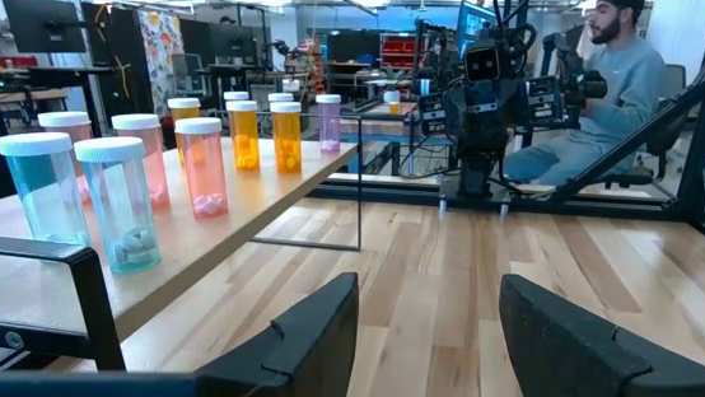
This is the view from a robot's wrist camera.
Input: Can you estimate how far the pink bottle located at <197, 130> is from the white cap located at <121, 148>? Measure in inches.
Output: 2.6
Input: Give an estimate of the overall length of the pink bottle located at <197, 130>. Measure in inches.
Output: 2.5
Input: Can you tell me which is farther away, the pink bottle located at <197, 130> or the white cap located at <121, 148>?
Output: pink bottle
